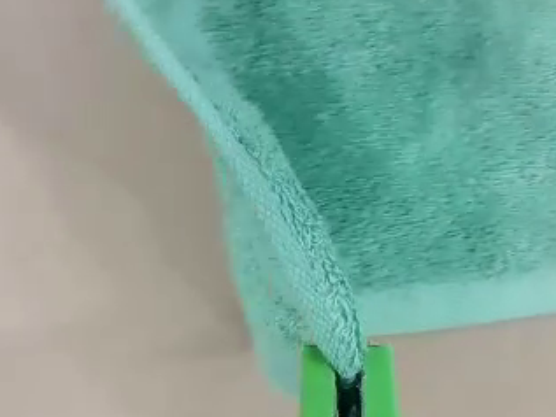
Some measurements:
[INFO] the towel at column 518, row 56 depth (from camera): 20.5 centimeters
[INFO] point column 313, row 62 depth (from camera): 20.3 centimeters
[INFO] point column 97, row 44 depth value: 19.9 centimeters
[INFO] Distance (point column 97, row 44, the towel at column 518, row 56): 14.2 centimeters
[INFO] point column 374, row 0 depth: 19.8 centimeters
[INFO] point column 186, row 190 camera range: 21.5 centimeters
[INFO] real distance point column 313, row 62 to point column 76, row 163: 8.7 centimeters
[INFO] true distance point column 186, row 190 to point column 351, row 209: 5.7 centimeters
